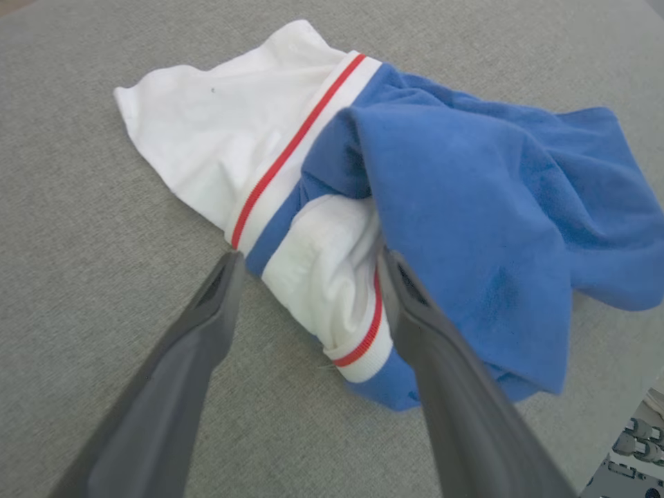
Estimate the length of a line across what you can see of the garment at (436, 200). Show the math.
Physical span ≈ 23.1 cm
Edges: (280, 29), (567, 345)
Apparent span = sqrt((567 - 280)^2 + (345 - 29)^2) = 427 px
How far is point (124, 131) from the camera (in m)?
0.192
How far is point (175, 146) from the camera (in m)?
0.187
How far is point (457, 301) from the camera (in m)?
0.140
